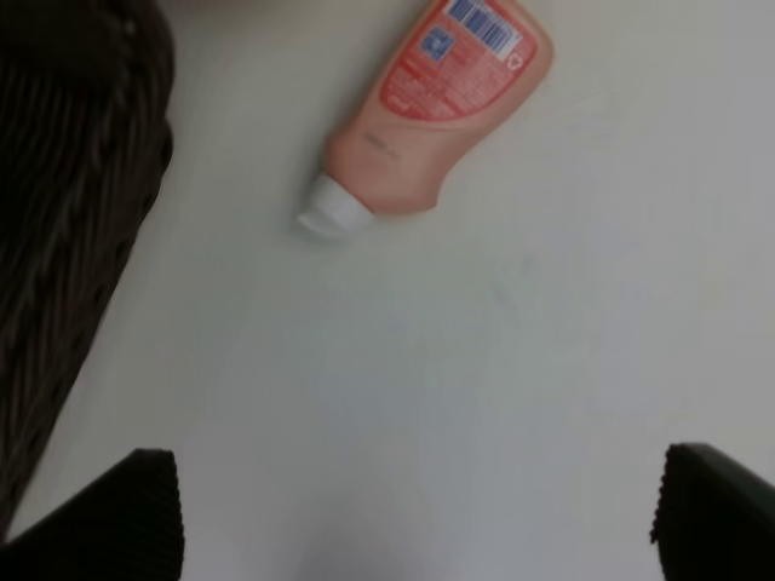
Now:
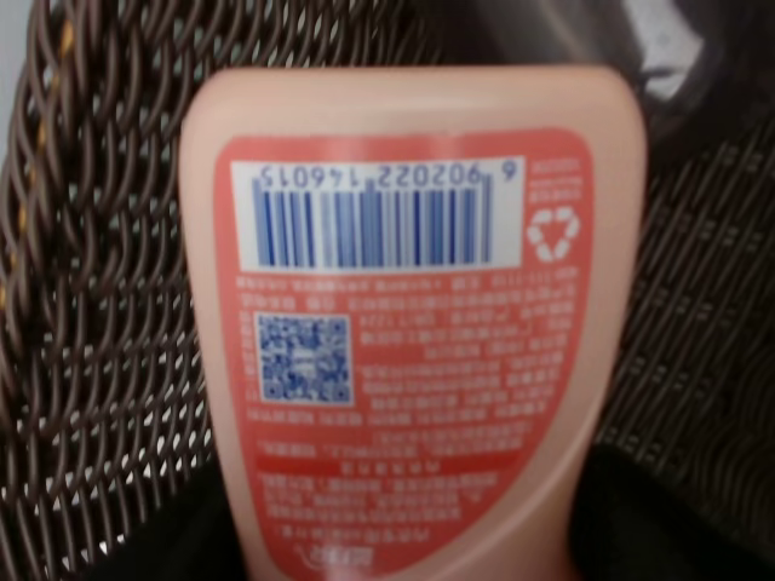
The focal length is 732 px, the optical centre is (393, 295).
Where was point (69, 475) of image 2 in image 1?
out of view
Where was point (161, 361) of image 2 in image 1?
out of view
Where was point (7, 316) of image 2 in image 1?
out of view
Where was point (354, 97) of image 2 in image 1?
out of view
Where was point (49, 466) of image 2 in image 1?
out of view
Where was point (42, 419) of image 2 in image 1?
out of view
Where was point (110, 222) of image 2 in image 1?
out of view
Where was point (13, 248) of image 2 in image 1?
out of view
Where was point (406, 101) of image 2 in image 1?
out of view
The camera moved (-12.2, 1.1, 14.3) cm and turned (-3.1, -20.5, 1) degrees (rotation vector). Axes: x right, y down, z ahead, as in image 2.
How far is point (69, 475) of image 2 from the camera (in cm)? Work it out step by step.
In image 1: out of view, so can't triangulate
Depth by eye ≈ 20.1 cm
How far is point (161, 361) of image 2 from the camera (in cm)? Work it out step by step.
In image 1: out of view, so can't triangulate
Depth by eye ≈ 20.6 cm
